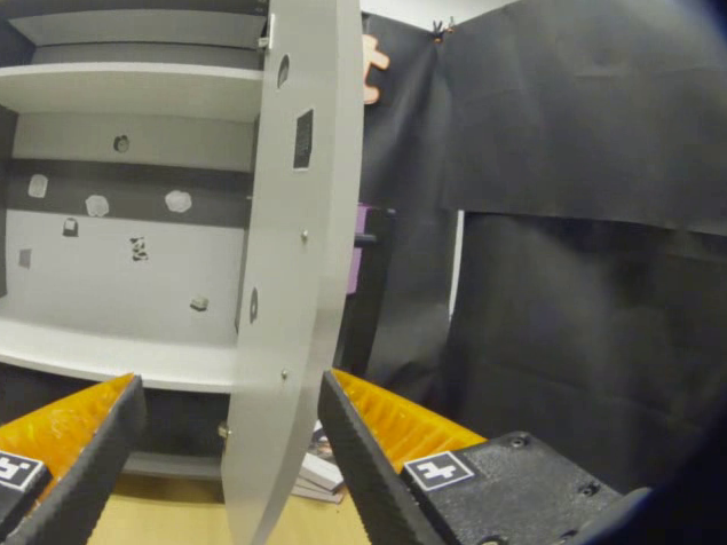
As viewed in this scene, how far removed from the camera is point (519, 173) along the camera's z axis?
89.0cm

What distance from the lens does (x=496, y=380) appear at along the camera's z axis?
0.952m

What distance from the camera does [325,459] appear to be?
62.8 centimetres

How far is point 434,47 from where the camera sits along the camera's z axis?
40.46 inches

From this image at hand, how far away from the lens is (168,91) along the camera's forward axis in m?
0.415

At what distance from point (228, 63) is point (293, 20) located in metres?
0.427

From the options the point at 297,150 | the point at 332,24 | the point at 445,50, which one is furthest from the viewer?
the point at 445,50

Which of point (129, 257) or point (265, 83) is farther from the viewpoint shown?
point (129, 257)

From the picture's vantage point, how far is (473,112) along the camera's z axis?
983mm

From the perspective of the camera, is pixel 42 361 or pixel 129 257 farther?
pixel 129 257

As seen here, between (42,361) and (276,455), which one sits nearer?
(276,455)

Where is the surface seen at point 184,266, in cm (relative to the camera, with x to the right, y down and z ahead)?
(-33.5, -1.0, 63.4)

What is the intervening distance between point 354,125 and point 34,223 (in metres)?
0.676

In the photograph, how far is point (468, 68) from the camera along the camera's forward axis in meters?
0.967

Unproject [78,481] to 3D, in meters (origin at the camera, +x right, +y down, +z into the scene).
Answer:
(-0.063, 0.066, 0.058)

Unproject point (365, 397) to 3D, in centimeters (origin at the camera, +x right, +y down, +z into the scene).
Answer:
(0.4, 5.4, 13.6)

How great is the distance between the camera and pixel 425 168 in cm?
107.3

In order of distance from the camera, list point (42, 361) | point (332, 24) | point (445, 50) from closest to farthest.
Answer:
point (332, 24) → point (42, 361) → point (445, 50)

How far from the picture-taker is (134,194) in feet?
1.839

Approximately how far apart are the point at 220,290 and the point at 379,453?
644mm

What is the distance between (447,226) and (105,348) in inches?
39.07

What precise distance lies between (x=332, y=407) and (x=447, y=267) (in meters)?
1.064

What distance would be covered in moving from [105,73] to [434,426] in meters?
0.521
